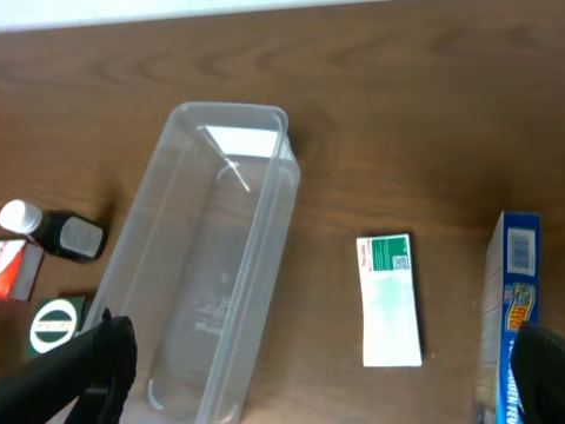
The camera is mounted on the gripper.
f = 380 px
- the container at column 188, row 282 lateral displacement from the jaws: Left by 15.3 centimeters
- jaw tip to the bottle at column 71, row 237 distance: 43.1 centimeters
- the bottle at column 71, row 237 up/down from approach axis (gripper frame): Down by 13.1 centimeters
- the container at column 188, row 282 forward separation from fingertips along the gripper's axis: 28.5 centimeters
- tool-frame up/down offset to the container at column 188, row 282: Down by 18.1 centimeters
